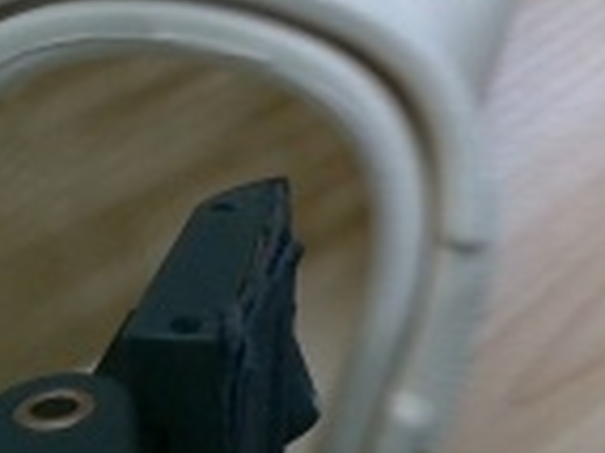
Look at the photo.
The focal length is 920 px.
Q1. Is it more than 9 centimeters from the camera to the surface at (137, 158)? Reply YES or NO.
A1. YES

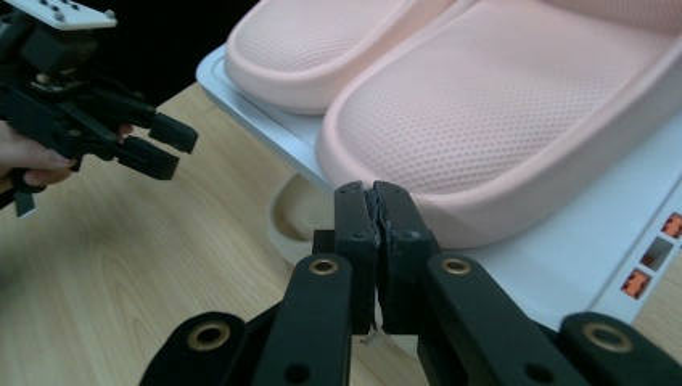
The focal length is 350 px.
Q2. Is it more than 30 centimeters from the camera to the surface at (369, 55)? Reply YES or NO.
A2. NO

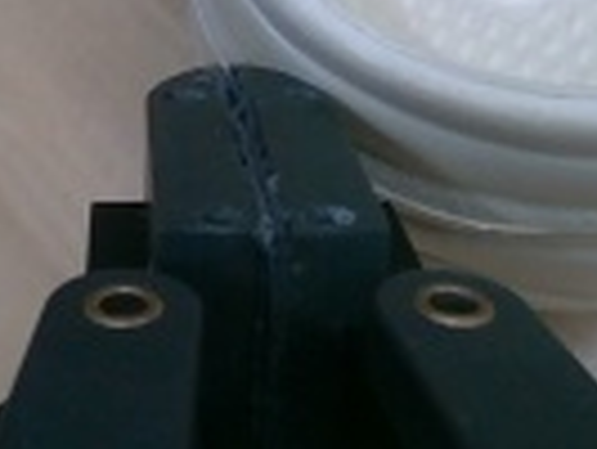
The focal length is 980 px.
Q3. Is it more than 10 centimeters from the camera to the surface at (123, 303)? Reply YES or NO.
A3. NO

